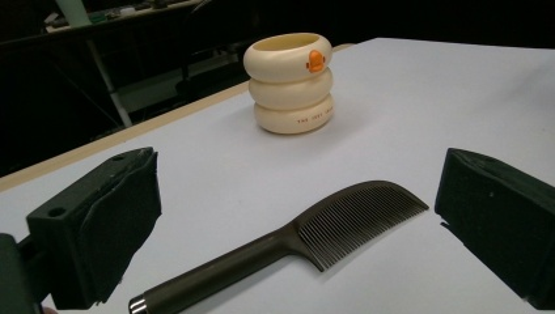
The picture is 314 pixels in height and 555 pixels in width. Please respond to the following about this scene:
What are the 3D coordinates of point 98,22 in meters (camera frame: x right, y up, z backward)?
(-0.612, 0.460, -0.963)

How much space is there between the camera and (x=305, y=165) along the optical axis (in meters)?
0.290

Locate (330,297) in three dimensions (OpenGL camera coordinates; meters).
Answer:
(0.032, -0.086, -0.174)

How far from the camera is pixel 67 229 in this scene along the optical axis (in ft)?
0.188

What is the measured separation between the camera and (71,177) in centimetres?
32.9

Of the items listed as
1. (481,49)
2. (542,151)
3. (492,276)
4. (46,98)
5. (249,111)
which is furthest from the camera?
(46,98)

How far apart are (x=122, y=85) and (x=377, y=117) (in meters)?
1.545

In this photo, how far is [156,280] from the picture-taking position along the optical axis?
0.653 feet

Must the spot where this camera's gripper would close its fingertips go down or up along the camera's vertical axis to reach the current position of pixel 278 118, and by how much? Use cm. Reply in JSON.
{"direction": "up", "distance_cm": 4.7}

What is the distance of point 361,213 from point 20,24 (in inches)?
55.46

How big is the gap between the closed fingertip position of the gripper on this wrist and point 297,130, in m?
0.227

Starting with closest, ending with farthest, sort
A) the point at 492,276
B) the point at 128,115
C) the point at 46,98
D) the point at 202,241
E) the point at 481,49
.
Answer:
the point at 492,276 → the point at 202,241 → the point at 481,49 → the point at 46,98 → the point at 128,115

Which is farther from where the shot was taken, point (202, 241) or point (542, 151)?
point (542, 151)

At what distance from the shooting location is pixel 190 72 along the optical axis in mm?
1490

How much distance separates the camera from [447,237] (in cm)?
19.8

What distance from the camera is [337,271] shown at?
188mm

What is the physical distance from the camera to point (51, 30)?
930 millimetres

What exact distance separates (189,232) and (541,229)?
0.221 m

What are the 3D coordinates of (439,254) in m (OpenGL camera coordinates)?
(0.108, -0.065, -0.188)

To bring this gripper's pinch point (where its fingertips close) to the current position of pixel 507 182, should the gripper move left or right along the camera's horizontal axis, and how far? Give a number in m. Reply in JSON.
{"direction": "right", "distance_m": 0.046}

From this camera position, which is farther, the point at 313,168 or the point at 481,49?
the point at 481,49

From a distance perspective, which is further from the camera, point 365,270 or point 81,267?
point 365,270

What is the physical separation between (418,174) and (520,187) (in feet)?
0.667

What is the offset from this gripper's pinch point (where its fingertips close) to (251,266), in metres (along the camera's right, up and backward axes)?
(-0.027, -0.071, -0.079)

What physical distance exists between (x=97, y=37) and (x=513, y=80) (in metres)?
1.121

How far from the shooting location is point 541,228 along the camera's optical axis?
60 mm

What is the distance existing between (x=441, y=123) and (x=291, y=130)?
0.563ft
